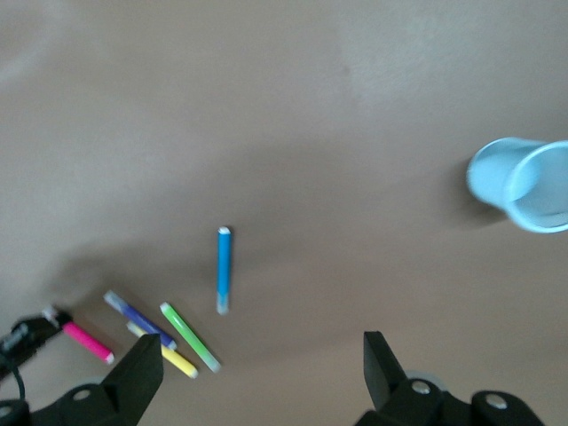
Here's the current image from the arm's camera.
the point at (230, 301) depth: 52 centimetres
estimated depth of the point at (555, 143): 32 centimetres
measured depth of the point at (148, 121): 45 centimetres
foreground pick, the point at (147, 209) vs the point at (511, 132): the point at (511, 132)
